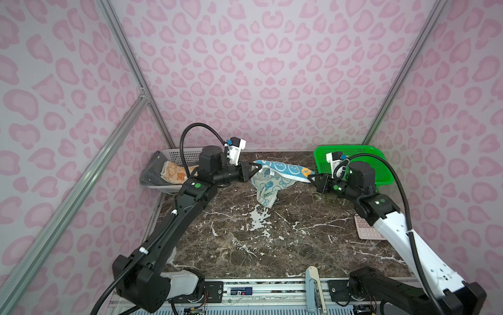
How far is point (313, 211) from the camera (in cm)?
96.6
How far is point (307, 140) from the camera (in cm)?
120.9
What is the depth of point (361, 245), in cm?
86.0
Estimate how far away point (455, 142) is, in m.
0.69
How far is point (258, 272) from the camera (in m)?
0.80
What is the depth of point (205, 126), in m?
0.60
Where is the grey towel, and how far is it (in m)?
(151, 174), 0.948 m
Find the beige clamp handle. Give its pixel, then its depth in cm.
(313, 272), 76.4 cm
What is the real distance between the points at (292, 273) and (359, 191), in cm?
45.9
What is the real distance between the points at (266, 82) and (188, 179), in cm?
64.0
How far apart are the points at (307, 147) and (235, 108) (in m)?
0.52
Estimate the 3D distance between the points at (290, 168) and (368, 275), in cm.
43.2
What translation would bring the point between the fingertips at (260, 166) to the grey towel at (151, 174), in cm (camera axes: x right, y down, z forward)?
-52.6, 4.0, 24.5
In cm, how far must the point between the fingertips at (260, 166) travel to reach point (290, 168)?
11.3
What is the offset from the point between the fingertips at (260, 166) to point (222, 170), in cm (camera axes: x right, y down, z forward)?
-12.1, 1.4, -9.6
